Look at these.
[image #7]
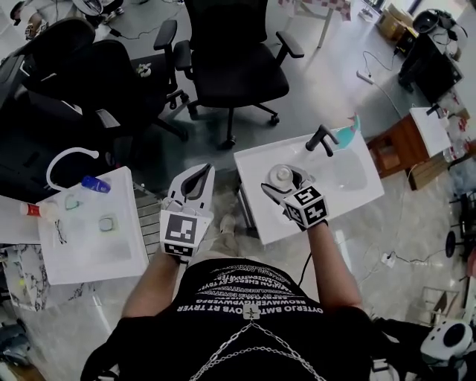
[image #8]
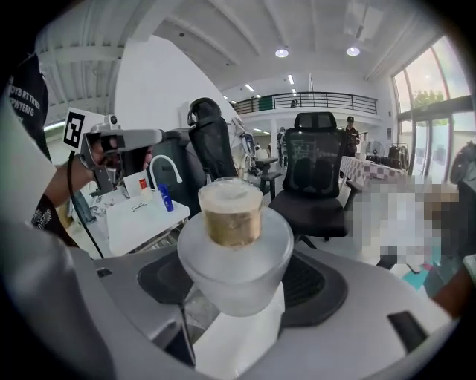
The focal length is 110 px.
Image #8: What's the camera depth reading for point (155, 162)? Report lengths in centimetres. Roughly 95 centimeters.
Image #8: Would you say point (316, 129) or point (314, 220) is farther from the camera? I think point (316, 129).
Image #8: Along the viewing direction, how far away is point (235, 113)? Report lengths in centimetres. That's 392 centimeters.
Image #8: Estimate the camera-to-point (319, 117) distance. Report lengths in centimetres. The depth is 73 centimeters.
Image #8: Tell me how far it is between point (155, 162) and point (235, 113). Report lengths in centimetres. I get 407 centimeters.
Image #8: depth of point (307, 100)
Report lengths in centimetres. Somewhere near 404 centimeters.
